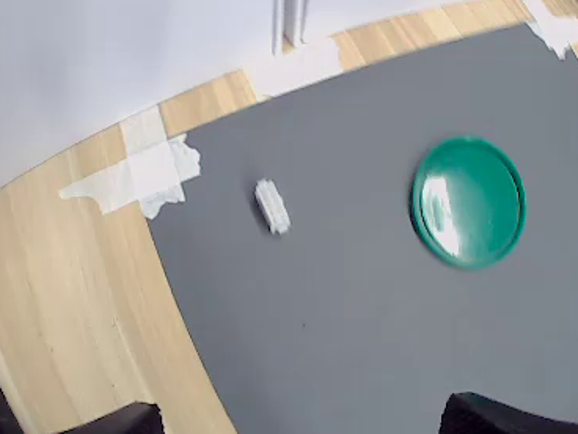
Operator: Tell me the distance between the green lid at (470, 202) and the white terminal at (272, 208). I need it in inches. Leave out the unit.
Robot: 5.0
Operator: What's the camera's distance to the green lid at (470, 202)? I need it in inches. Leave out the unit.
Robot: 10.6
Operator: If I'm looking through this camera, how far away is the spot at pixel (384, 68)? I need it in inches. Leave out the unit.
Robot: 11.4
